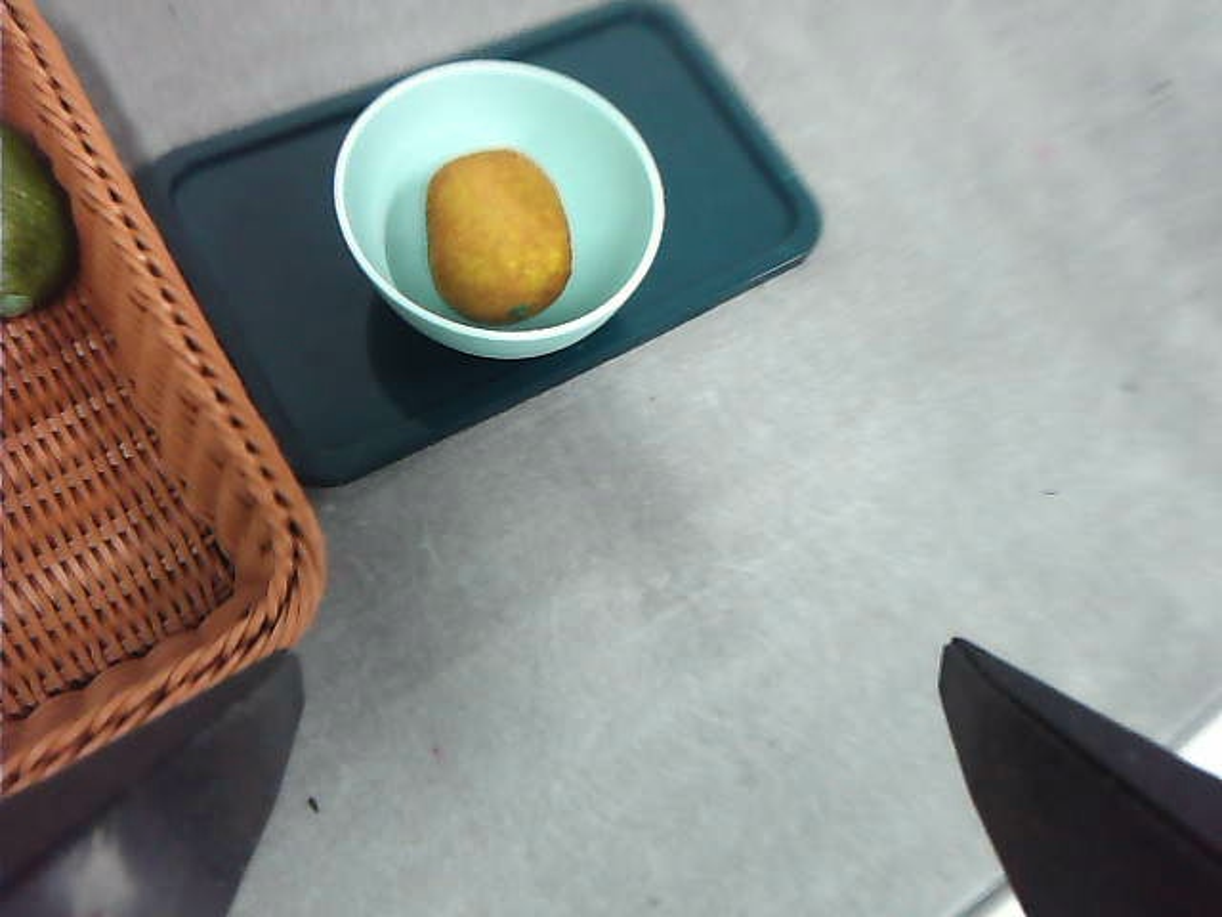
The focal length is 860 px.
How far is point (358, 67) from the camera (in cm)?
40.4
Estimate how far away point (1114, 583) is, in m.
0.372
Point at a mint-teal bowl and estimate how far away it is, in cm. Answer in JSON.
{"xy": [611, 134], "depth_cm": 35.2}
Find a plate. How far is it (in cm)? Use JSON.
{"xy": [745, 182], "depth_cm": 41.1}
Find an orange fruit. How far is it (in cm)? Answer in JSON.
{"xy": [499, 234], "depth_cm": 33.0}
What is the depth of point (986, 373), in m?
0.398
